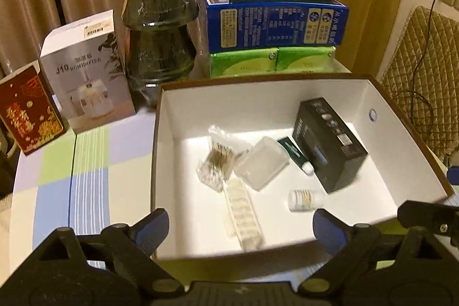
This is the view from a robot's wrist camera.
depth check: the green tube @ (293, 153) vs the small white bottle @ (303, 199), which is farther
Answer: The green tube.
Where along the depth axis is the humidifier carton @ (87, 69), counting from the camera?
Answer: About 348 mm.
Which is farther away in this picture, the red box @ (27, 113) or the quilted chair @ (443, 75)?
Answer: The quilted chair.
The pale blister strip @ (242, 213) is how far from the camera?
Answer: About 334 mm.
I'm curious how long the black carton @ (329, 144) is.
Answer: About 141 mm.
